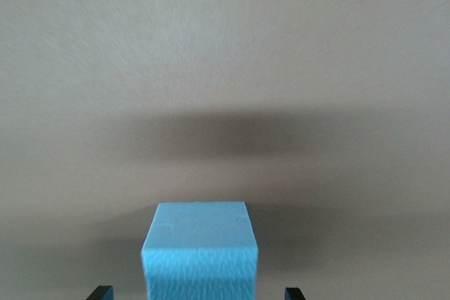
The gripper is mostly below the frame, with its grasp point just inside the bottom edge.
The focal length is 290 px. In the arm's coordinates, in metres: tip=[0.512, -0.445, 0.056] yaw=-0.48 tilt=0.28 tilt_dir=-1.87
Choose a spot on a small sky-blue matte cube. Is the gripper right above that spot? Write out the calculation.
Small sky-blue matte cube: pixel (200, 271)
Spot straight below the gripper: (200, 293)
Gap right in the picture ~ 0.001 m
Gap up in the picture ~ 0.026 m
Picture right, in the arm's axes = (cos(yaw), sin(yaw)) = (cos(-0.48), sin(-0.48)) = (0.887, -0.462)
Picture up, in the arm's axes = (-sin(yaw), cos(yaw)) = (0.462, 0.887)
Move = gap right * picture right + gap up * picture up = 0.001 * (0.887, -0.462) + 0.026 * (0.462, 0.887) = (0.013, 0.023) m
Target = tip + move = (0.512, -0.445) + (0.013, 0.023) = (0.525, -0.422) m
Length of the move = sqrt(0.013**2 + 0.023**2) = 0.026 m
Lined up (within 0.02 m)? 0.026 >= 0.02, so no
